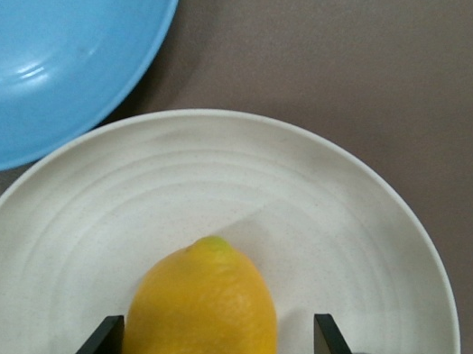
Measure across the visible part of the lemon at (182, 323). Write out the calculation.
Physical size ≈ 6.0 cm
Endpoints: (126, 323), (275, 323)
Size in the image = 275 - 126 = 149 px
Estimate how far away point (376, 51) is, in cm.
16.3
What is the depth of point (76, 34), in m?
0.149
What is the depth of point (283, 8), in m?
0.158
